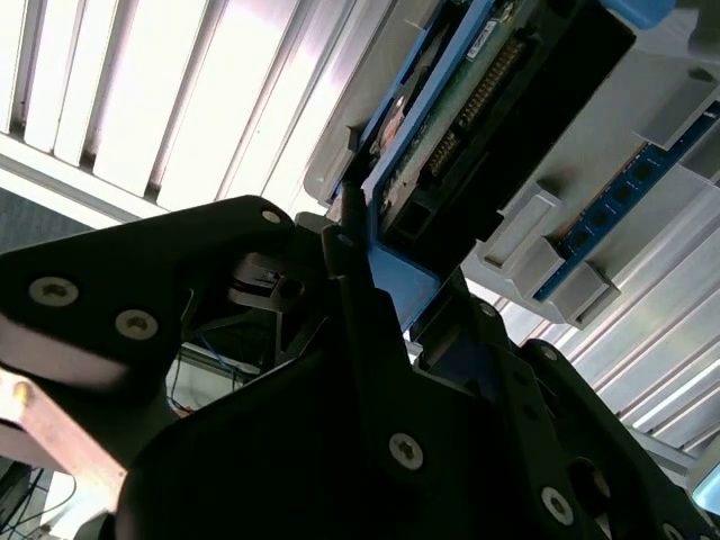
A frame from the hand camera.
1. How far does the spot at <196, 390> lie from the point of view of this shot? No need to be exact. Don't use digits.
one hundred thirty-one centimetres
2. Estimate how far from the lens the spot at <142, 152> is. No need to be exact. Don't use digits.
twenty-six centimetres
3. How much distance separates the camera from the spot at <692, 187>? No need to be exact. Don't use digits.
twenty-six centimetres
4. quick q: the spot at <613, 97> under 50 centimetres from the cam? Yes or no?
yes
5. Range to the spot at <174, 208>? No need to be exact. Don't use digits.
twenty-eight centimetres
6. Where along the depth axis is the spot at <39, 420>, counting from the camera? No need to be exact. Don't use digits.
seven centimetres
